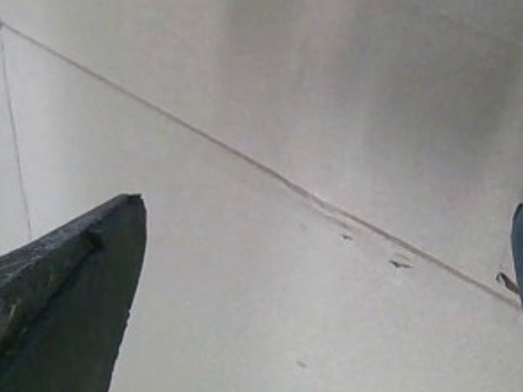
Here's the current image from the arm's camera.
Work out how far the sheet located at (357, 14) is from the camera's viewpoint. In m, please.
The depth is 0.153 meters.
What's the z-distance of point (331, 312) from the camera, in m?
The camera is 0.207 meters from point (331, 312).
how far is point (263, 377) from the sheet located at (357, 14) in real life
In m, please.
0.140 meters
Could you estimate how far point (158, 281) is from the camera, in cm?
26.4 centimeters, roughly.
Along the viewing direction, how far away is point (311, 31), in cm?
Depth: 16.4 centimeters.
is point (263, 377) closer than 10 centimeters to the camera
no
